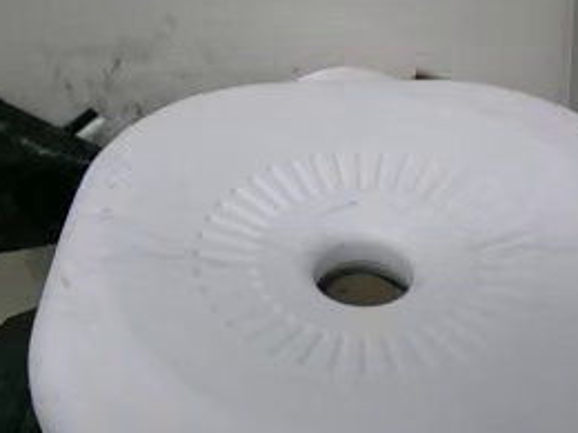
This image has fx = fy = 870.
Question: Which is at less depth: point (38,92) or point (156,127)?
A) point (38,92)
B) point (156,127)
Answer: B) point (156,127)

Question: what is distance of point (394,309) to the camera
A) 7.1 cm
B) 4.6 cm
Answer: A) 7.1 cm

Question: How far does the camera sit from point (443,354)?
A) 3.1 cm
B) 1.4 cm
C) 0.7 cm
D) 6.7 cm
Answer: D) 6.7 cm

